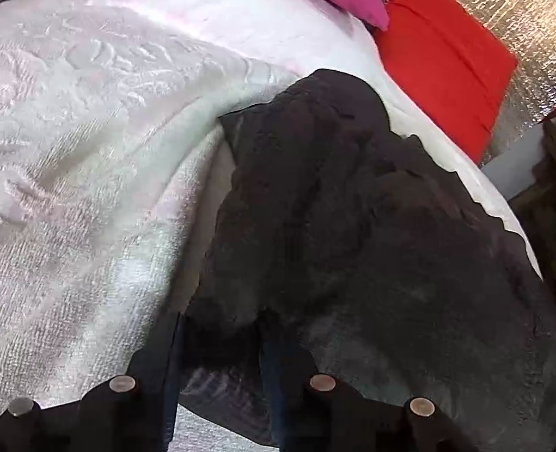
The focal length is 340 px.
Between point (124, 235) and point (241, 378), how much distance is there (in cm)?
8.5

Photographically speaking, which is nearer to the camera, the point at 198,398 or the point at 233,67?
the point at 198,398

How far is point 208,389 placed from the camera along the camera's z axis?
101mm

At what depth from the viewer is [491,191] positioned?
2.004 feet

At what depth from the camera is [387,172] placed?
0.734 feet

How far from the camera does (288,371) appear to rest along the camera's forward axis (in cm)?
8.5

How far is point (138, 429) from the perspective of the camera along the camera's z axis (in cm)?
6.1

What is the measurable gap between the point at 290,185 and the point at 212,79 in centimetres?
14.5

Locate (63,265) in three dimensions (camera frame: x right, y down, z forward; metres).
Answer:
(-0.090, 0.017, 0.121)

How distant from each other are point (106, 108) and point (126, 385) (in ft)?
0.581

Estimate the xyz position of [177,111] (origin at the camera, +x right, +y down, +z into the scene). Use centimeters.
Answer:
(-6.5, -7.7, 20.6)

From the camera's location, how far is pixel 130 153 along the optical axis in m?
0.170

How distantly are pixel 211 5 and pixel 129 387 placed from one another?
1.308 feet

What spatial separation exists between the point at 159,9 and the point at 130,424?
0.409 meters

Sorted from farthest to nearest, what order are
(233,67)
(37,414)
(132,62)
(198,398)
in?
(233,67)
(132,62)
(198,398)
(37,414)

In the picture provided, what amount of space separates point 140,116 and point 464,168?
538 mm

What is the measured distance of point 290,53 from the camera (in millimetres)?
363

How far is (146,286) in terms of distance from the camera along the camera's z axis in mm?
130

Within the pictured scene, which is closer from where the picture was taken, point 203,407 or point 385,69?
point 203,407

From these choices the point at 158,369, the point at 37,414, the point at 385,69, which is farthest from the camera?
the point at 385,69

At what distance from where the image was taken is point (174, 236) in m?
0.150

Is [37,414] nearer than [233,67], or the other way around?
[37,414]

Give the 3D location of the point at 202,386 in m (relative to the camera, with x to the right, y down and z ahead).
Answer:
(-0.024, 0.054, 0.100)
